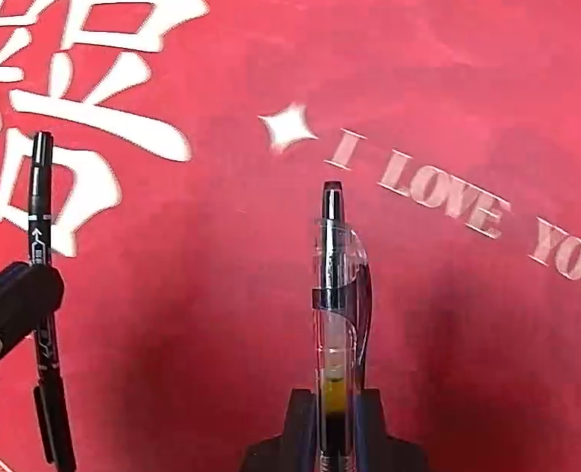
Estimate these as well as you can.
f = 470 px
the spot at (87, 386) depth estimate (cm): 26.1
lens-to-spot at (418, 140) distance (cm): 20.9
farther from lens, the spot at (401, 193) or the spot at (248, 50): spot at (248, 50)
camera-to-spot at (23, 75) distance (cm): 31.1
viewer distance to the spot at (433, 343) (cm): 19.8
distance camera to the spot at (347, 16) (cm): 22.6
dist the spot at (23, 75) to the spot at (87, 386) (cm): 24.0
